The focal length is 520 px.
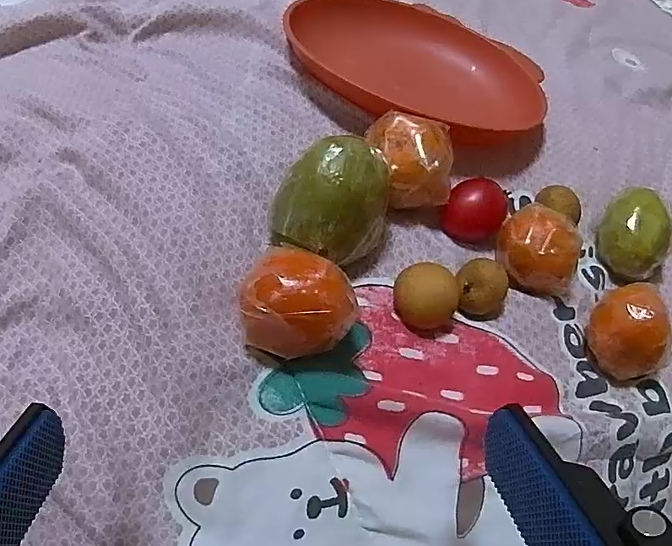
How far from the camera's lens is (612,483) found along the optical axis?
0.586ft

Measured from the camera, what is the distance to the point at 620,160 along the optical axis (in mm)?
283

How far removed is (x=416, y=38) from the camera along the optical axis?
1.036 ft

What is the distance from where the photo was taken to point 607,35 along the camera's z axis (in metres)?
0.39

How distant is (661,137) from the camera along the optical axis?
1.024 ft

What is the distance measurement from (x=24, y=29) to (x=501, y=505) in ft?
1.14

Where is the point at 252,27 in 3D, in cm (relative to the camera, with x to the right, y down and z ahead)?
(-4.5, -14.3, 27.7)

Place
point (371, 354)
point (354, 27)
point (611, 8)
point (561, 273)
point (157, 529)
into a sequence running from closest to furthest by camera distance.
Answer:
point (157, 529) < point (371, 354) < point (561, 273) < point (354, 27) < point (611, 8)

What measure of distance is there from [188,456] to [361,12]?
11.15 inches

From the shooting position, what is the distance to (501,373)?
0.639ft

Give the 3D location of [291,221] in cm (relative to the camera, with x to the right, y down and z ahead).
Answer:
(-1.6, -1.9, 19.2)

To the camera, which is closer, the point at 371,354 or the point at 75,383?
the point at 75,383

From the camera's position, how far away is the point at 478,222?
0.749 feet

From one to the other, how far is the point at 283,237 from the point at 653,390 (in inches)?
7.08

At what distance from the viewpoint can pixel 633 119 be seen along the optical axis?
0.32 m

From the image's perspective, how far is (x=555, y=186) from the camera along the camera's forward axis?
244 millimetres

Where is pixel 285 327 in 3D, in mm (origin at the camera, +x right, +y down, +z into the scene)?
(-16, 18, 167)

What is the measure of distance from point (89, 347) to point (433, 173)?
153mm

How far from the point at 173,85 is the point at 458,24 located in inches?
7.65

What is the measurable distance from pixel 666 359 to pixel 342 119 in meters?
0.20

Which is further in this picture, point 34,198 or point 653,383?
point 653,383

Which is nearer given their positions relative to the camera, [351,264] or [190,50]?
[351,264]

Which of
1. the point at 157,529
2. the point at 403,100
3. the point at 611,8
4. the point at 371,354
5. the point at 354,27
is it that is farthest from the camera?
the point at 611,8
